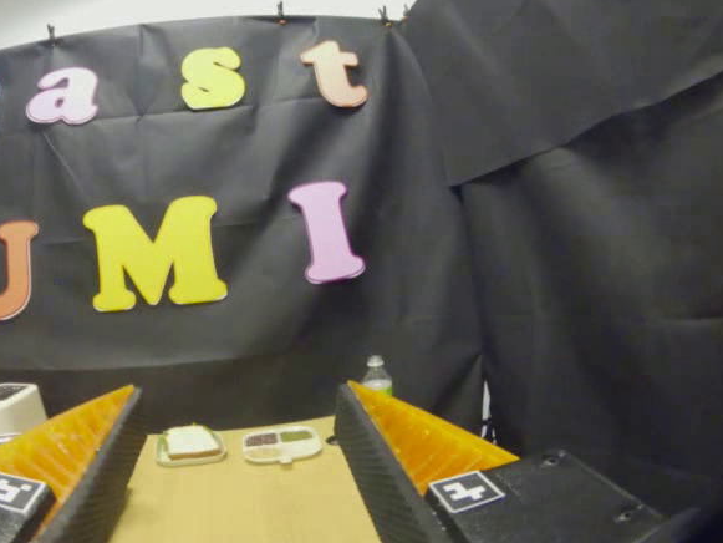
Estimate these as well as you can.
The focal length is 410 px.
Is the distance from the camera to point <446, 202> greater than the distance to point <524, 373>? Reply YES or NO.
YES
distance from camera to point <513, 288>?
1031 millimeters
how far is it point <152, 238> to point <178, 61>
676 millimeters
does point <243, 278> sit further than 700 millimeters away from the lens
Reply YES or NO.
YES
how far away is point <178, 61> from the camera in this shot
1021 millimeters
Please report the distance between the lens and point <152, 238>.
952 millimeters
From where this photo was taken, how far away is point <223, 297>?
1010 millimeters
